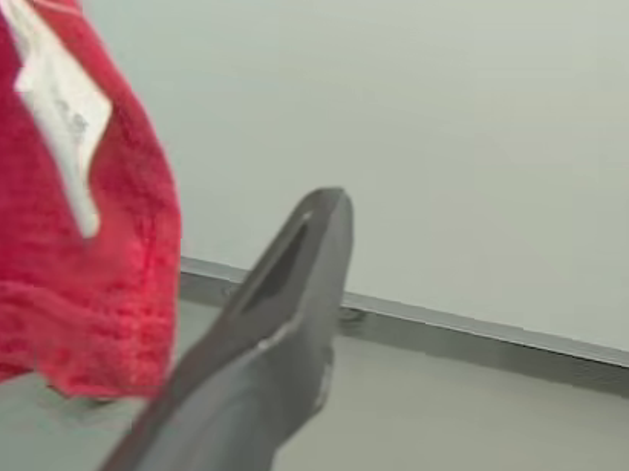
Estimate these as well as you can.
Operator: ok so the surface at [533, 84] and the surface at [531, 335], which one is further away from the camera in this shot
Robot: the surface at [531, 335]
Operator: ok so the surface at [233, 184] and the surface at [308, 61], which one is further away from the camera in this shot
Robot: the surface at [233, 184]
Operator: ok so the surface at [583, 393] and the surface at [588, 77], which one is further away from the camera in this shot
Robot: the surface at [583, 393]
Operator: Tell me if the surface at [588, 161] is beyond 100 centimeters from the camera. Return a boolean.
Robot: false
